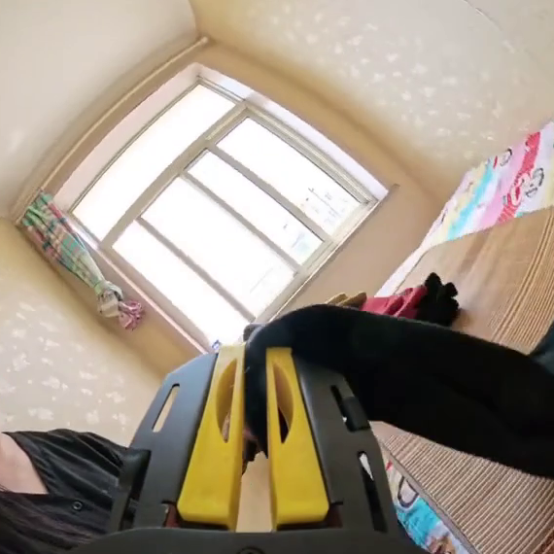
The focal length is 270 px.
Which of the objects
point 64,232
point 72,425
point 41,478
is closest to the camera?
point 41,478

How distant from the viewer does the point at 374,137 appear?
6.151 feet

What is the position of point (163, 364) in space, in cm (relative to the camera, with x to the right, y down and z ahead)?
(-79.3, 58.6, 172.0)

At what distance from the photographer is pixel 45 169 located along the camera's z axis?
5.650 feet

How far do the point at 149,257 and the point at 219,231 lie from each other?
1.865 ft

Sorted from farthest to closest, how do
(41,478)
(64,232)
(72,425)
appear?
1. (64,232)
2. (72,425)
3. (41,478)

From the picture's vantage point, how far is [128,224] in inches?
78.55

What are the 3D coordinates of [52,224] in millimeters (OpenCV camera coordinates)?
(-1644, -514, 1656)

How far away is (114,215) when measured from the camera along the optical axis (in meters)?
2.027

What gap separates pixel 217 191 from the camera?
6.776ft

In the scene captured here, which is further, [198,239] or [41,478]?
[198,239]

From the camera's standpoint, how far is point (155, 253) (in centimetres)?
197.8

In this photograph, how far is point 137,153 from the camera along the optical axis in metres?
2.100

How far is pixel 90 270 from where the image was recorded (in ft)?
5.356

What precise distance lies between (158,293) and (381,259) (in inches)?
62.21

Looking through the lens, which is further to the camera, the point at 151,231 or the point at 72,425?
the point at 151,231

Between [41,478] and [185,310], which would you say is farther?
[185,310]

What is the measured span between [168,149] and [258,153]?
73.3cm

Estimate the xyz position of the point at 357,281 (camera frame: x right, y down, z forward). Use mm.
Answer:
(527, 15, 1786)

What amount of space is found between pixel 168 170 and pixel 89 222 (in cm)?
79.4

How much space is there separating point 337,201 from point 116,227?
1.732 meters

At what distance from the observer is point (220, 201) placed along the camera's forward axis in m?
2.034

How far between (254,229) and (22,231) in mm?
1903
